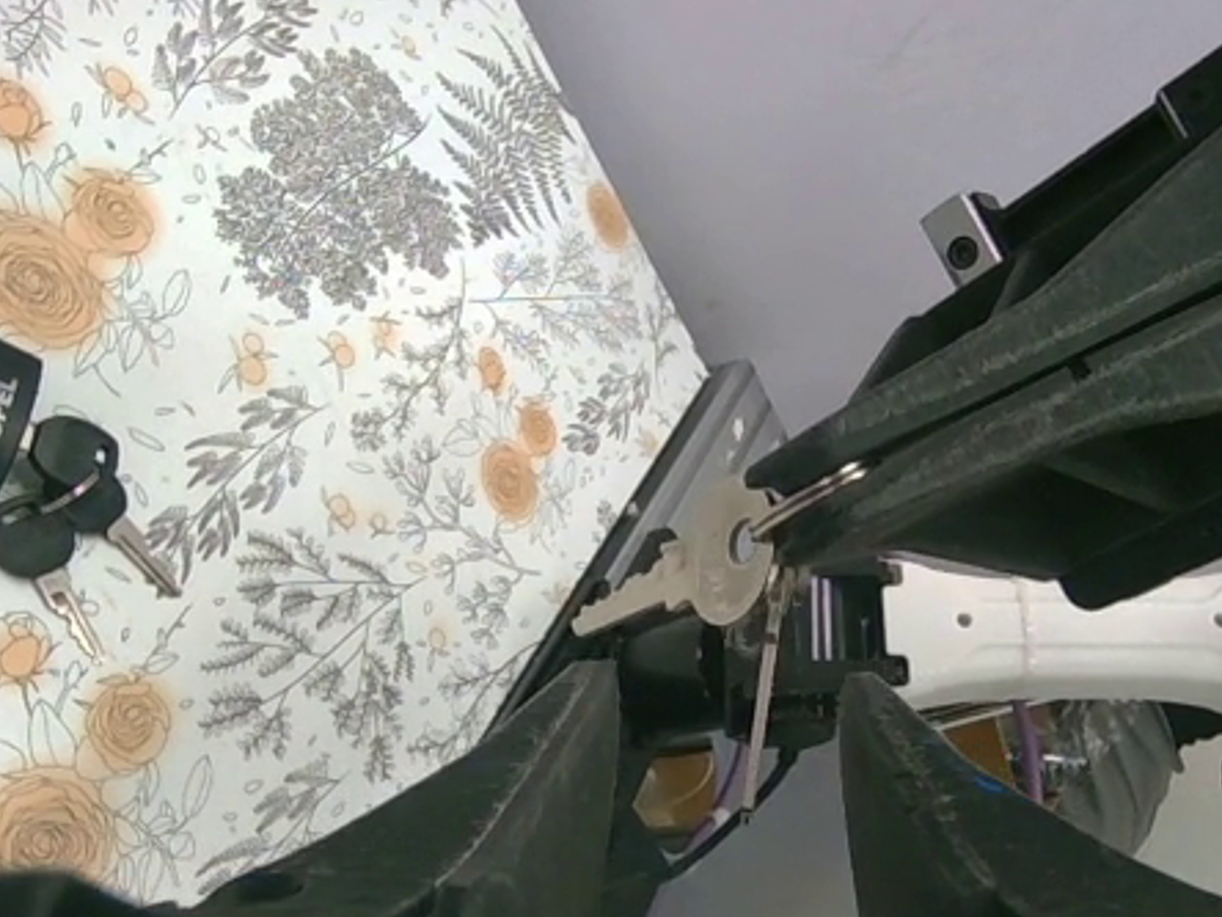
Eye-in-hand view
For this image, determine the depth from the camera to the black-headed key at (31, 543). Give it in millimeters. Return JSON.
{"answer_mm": 312}

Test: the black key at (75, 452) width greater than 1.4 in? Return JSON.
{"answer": false}

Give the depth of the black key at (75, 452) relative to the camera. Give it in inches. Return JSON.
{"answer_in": 12.5}

